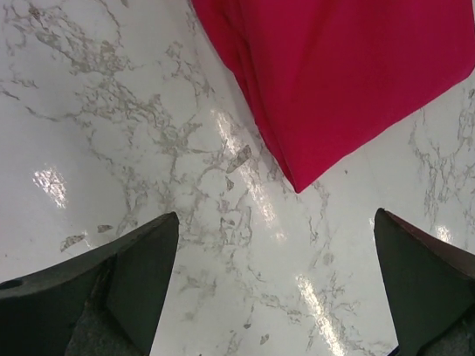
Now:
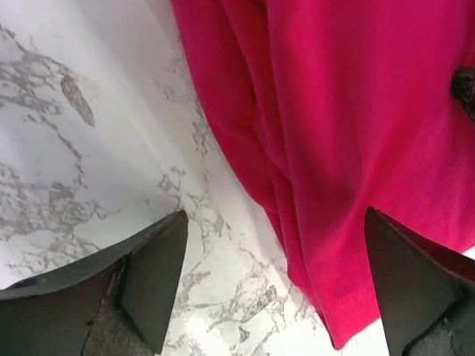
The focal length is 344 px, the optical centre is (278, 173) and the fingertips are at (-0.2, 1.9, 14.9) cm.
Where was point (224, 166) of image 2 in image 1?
[207, 44]
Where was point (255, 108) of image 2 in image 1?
out of view
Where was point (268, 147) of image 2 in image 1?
[233, 19]
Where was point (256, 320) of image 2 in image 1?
[237, 173]
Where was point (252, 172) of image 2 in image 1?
[225, 43]
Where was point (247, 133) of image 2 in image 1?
[220, 13]
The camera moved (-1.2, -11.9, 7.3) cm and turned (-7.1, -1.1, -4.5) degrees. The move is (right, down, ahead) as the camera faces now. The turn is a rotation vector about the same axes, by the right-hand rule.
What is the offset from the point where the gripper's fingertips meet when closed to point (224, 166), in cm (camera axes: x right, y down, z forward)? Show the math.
Match in image 1: (207, 44)
Lens distortion: small
Without the rotation = (207, 44) rotated by (7.1, 1.1, 4.5) degrees = (223, -12)
Shift in y = -12 - 166 = -178 px
Pixels from centre = -12 - 173 = -185 px
Depth = (focal length * move down - pixels from centre * move ahead) / shift = (344 * (-11.9) - (-185) * 7.3) / (-178) = (-4093.6 - (-1350.5)) / (-178) = -2743.1 / (-178) = 15.4 cm
Right of the camera = (x - centre x) * depth / focal length = (224 - 278) * 15.4 / 344 = -2.4 cm
Down from the camera = (y - centre y) * depth / focal length = (166 - 173) * 15.4 / 344 = -0.3 cm
From the fingertips = (right, down, depth) - fingertips = (-2.4, -0.3, 15.4) - (-0.2, 1.9, 14.9) = (-2.2, -2.2, 0.5) cm
Would the fingertips close on that exact spot? no
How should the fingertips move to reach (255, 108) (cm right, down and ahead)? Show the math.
Match in image 1: out of view, so can't triangulate
Estimated depth ≈ 13.1 cm
Right of the camera = (x - centre x) * depth / focal length = (255 - 278) * 13.1 / 344 = -0.9 cm
Down from the camera = (y - centre y) * depth / focal length = (108 - 173) * 13.1 / 344 = -2.5 cm
From the fingertips = (right, down, depth) - fingertips = (-0.9, -2.5, 13.1) - (-0.2, 1.9, 14.9) = (-0.7, -4.4, -1.8) cm
Would the fingertips close on that exact spot? no
